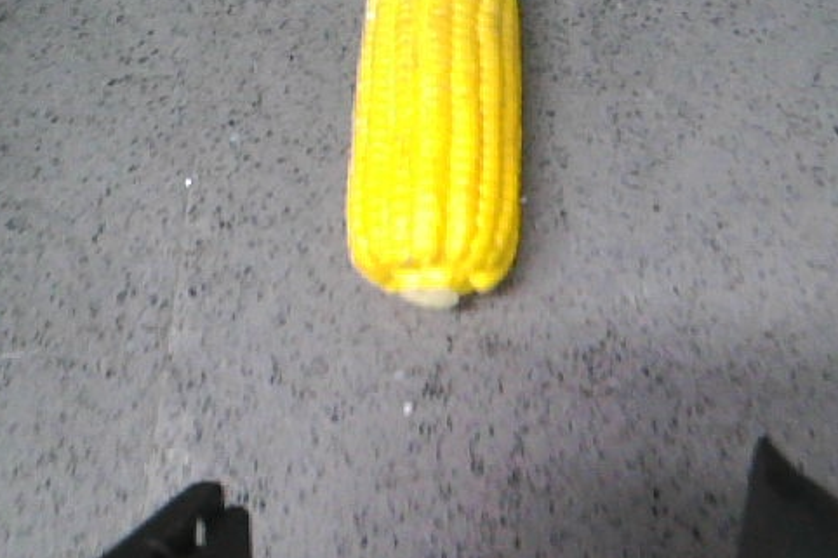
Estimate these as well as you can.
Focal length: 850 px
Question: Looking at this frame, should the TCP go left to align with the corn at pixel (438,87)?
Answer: Yes.

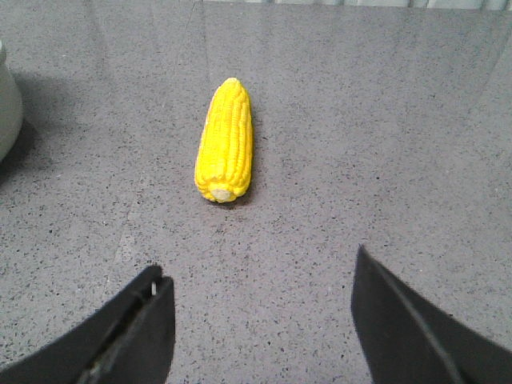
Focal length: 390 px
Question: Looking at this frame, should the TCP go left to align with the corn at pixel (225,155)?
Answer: Yes.

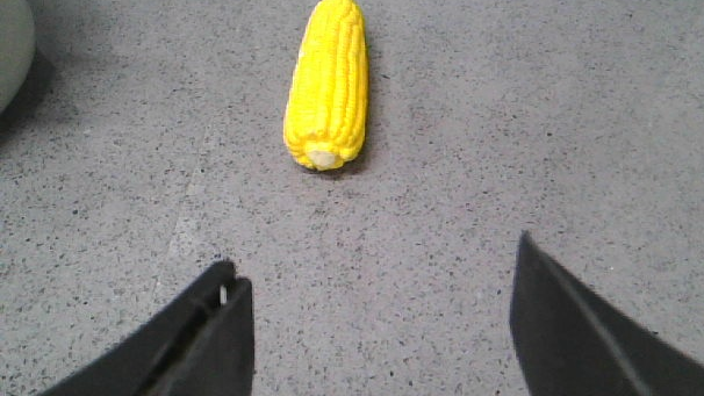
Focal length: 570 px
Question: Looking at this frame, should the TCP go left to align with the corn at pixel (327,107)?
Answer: Yes.

